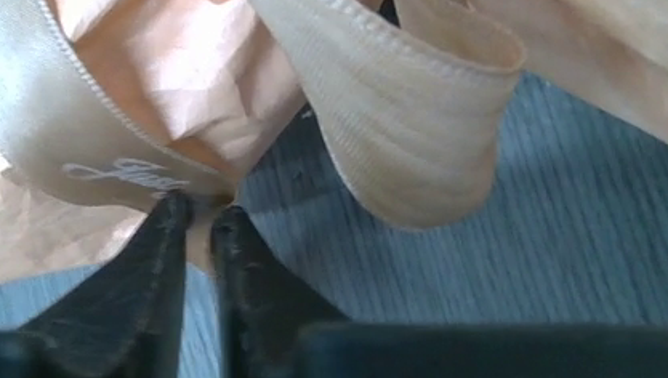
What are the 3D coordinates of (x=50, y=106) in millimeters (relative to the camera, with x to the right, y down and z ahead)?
(-48, -14, 111)

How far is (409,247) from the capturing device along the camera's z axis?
0.533 feet

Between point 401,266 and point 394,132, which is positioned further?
point 401,266

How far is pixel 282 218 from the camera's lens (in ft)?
0.579

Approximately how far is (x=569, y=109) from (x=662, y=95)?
0.046 m

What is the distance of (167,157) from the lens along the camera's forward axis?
0.119 m

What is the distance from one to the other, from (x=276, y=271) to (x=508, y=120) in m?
0.069

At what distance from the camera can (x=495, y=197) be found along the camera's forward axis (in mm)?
153

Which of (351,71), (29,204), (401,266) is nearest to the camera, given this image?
(351,71)

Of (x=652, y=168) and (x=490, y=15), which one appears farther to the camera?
(x=652, y=168)

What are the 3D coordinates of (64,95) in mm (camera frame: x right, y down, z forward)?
(-45, -16, 109)

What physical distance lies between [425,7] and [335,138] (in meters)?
0.023

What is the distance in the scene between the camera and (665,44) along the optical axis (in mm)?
77

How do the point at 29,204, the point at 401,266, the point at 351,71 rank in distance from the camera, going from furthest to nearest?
the point at 401,266 > the point at 29,204 > the point at 351,71

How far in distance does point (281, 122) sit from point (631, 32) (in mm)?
66

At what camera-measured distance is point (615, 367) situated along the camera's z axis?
37 millimetres

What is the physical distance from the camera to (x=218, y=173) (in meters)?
0.128

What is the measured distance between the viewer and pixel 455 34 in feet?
0.322

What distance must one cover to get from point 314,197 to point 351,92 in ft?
0.266

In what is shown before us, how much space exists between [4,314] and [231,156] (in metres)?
0.151

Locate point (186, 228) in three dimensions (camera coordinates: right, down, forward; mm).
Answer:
(-28, 7, 130)

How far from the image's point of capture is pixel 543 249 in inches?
5.90

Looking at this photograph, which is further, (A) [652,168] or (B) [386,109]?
(A) [652,168]
